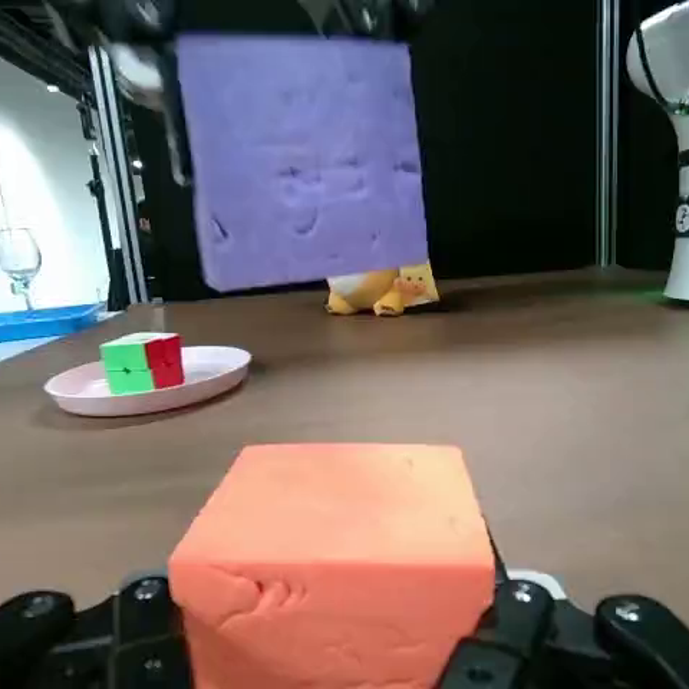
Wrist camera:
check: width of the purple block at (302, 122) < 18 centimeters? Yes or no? Yes
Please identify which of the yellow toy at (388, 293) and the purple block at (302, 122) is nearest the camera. The purple block
